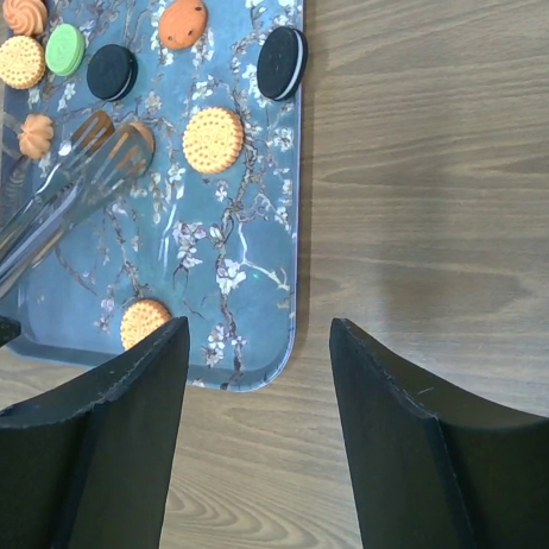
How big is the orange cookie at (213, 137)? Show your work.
Actual size ≈ 4.8 cm
Edge pixels: (213, 107), (213, 172)
Apparent size = 172 − 107 = 65 px
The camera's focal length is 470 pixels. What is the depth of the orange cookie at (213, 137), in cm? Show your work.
Depth = focal length × actual size / apparent size = 470 × 4.8 / 65 = 34.7 cm
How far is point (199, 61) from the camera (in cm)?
35.7
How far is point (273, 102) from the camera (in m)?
0.33
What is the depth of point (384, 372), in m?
0.10
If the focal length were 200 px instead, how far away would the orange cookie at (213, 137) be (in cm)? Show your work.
Depth = focal length × actual size / apparent size = 200 × 4.8 / 65 = 14.8 cm
